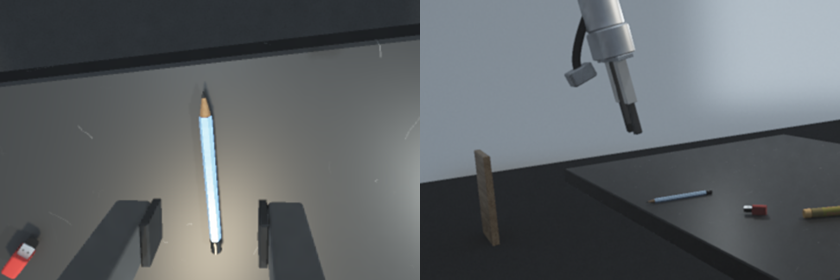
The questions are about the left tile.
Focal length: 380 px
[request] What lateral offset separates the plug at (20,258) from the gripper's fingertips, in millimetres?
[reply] left by 143
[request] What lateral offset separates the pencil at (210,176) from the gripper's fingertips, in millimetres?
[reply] left by 13
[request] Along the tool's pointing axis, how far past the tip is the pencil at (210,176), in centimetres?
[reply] 11.7
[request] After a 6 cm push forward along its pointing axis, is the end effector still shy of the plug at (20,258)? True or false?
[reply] True.
